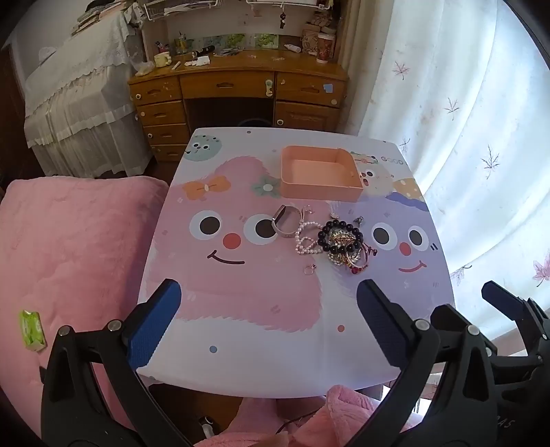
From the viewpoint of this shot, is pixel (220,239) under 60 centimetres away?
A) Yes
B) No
A) Yes
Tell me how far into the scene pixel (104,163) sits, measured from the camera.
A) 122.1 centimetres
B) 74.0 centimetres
A) 122.1 centimetres
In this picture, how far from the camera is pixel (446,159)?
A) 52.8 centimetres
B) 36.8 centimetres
B) 36.8 centimetres
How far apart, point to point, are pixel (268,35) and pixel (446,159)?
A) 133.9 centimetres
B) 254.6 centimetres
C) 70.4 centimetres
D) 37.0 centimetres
A) 133.9 centimetres
